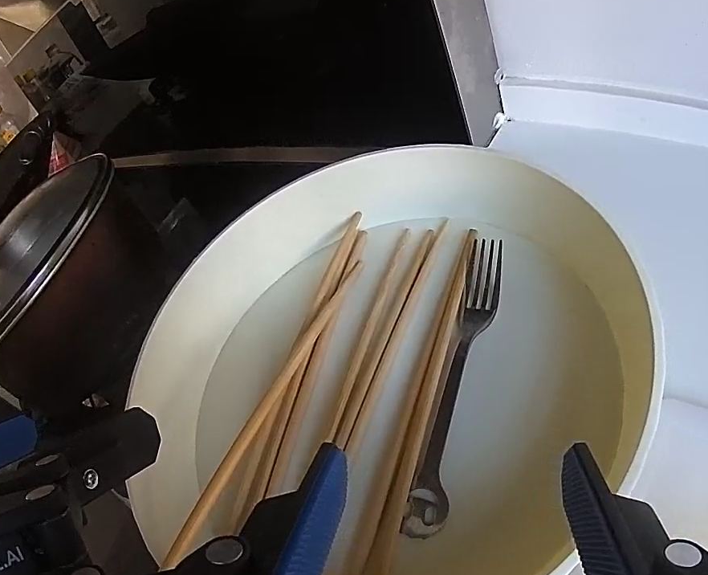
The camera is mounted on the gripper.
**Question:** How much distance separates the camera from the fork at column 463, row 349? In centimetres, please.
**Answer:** It's 26.2 centimetres away.

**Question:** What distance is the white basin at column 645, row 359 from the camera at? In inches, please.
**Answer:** It's 7.0 inches away.

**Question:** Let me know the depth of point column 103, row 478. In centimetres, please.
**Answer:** Maybe 11.6 centimetres.

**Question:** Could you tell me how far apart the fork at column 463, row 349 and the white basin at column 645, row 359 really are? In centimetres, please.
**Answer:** Around 10.4 centimetres.

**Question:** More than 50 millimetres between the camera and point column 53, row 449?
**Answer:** Yes.

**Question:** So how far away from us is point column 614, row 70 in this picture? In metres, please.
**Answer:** Somewhere near 0.336 metres.

